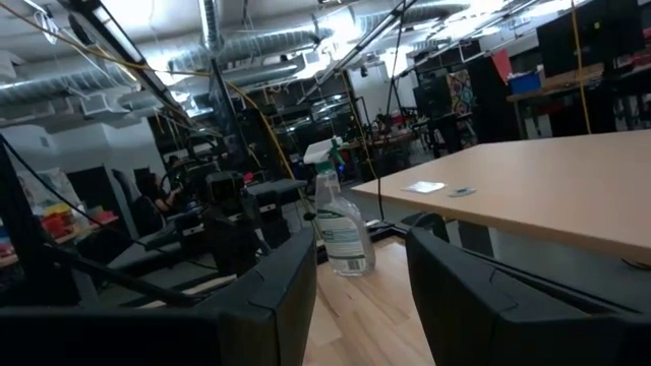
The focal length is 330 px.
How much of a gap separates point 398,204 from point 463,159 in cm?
52.2

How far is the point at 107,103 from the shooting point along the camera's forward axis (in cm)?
424.3

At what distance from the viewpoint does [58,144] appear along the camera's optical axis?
417.7cm

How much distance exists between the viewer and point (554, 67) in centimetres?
269.5

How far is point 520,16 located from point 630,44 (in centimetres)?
307.7

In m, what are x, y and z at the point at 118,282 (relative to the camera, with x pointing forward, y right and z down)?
(0.690, -0.438, 0.205)

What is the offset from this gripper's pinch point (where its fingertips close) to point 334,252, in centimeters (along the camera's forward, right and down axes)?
(57.3, 0.4, 12.1)

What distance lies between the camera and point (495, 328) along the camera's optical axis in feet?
0.199

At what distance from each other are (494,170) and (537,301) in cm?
112.6

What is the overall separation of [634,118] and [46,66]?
229.91 inches

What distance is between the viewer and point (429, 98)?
4252mm

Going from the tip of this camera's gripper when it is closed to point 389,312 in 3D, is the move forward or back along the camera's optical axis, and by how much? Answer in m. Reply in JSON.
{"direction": "forward", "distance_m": 0.396}

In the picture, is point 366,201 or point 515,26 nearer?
point 366,201

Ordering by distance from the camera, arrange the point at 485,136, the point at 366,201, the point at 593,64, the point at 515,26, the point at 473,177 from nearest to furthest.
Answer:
the point at 473,177
the point at 366,201
the point at 593,64
the point at 485,136
the point at 515,26

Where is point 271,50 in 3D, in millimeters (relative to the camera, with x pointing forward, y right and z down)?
(4483, -758, -1826)

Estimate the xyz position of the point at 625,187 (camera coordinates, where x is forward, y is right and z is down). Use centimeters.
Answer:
(61.5, 56.0, 0.5)

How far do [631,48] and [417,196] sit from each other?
7.976 ft

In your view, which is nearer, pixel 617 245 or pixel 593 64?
pixel 617 245

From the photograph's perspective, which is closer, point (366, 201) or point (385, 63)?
point (366, 201)

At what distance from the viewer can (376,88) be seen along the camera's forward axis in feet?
18.169

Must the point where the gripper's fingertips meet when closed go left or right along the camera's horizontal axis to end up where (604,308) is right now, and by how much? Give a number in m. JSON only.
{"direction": "right", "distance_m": 0.298}

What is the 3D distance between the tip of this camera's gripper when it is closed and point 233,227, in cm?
48.1

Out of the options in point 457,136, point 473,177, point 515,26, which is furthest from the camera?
point 515,26

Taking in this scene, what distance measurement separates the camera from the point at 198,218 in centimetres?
57.8

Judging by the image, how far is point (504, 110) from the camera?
3.565 metres

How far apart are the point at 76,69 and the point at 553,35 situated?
16.107 ft

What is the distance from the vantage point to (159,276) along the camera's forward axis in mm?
1046
